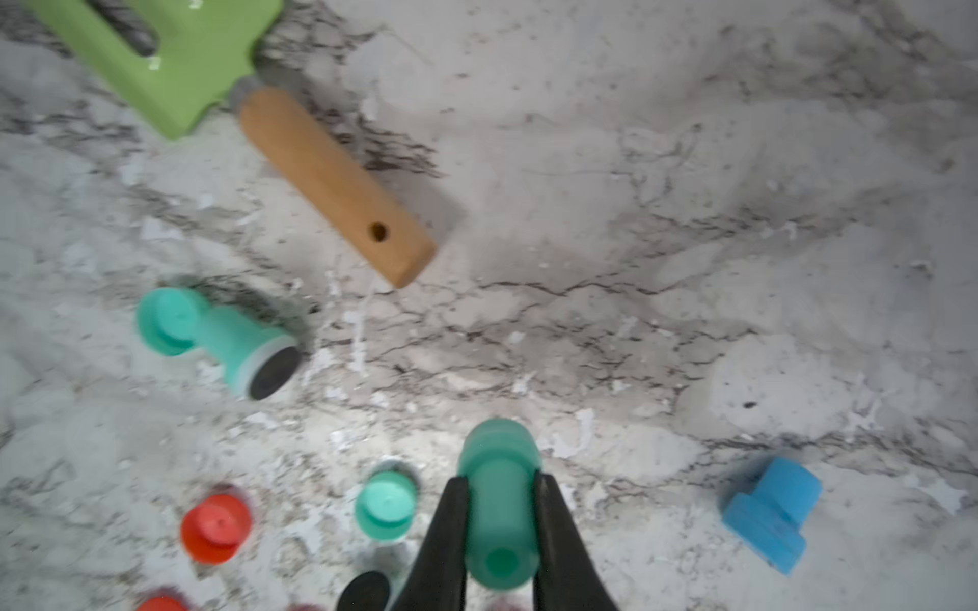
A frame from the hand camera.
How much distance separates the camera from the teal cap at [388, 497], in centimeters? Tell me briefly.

Close to 15.4 centimeters.

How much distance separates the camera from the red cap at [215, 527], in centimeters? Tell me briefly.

Close to 15.5 centimeters.

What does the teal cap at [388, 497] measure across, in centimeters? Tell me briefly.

Close to 2.6 centimeters.

